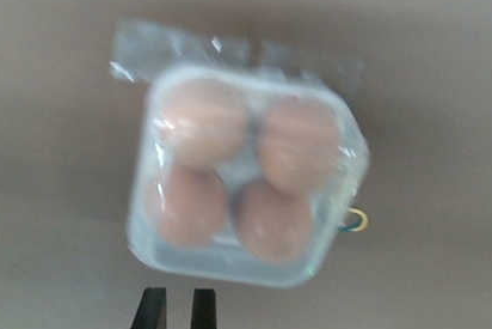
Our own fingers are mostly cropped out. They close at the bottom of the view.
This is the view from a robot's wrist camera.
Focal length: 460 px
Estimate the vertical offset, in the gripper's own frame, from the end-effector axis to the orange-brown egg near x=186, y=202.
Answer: Move the gripper 2.8 centimeters up.
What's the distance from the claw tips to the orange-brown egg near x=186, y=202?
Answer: 6.7 centimeters in a straight line.
